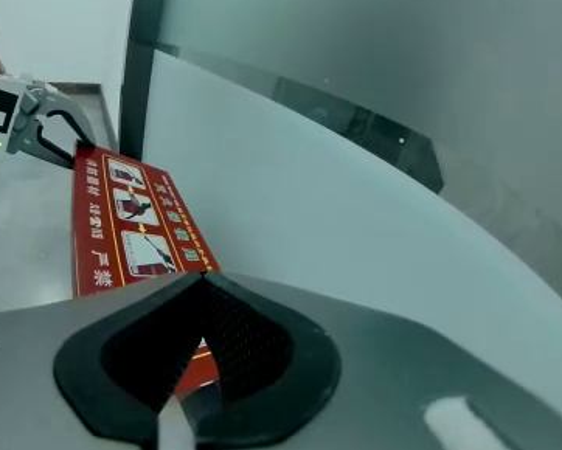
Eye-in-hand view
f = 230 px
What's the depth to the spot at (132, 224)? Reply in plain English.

The z-distance from the camera to the spot at (132, 224) is 0.264 m.

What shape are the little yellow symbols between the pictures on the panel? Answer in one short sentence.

They are shaped like arrows.

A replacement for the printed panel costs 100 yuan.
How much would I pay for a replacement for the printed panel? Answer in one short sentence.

A replacement would cost 100 yuan.

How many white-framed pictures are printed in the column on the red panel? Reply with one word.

Three

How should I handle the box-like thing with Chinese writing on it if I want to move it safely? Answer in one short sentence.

Hold it firmly by its edges and keep it steady so it doesn't tip or bang into anything.

